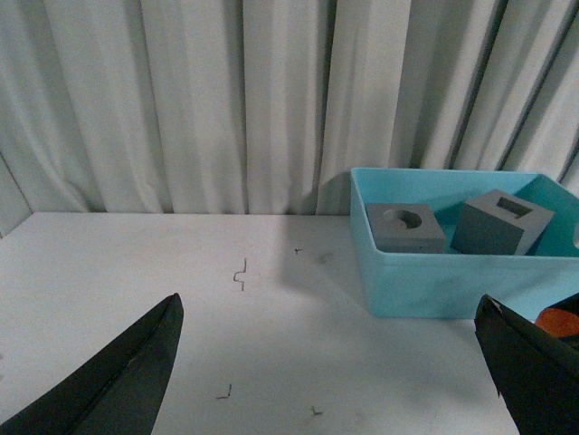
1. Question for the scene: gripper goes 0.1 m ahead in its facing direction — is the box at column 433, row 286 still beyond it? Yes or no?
Yes.
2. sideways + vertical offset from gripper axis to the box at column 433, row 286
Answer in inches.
6.1 in to the right, then 7.8 in down.
